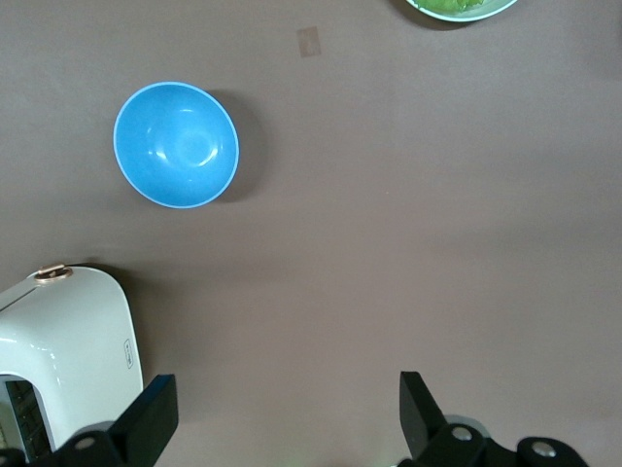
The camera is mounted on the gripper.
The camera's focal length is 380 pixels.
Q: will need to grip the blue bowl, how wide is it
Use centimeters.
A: I'd put it at 13.3 centimeters.
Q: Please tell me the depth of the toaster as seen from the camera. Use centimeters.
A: Around 39.0 centimeters.
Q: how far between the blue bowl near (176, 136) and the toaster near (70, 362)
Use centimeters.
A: Estimated: 27.1 centimeters.
